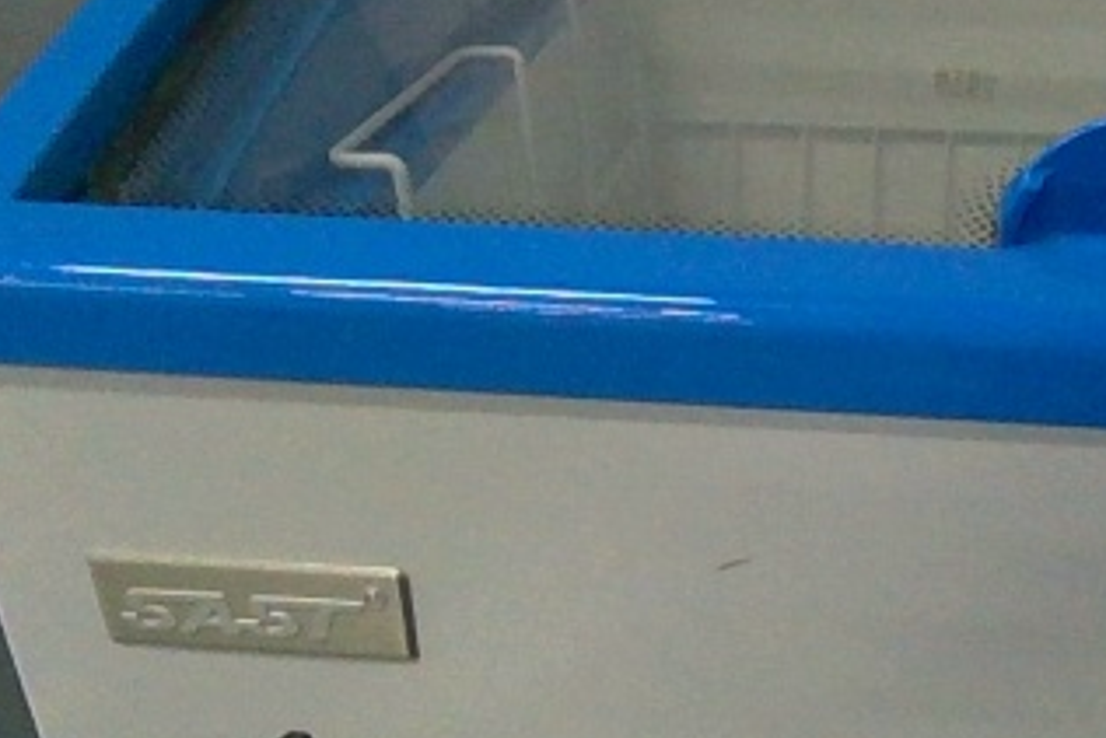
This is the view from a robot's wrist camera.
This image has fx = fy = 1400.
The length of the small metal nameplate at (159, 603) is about 6.9 cm.
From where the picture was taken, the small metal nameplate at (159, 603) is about 29.5 cm away.
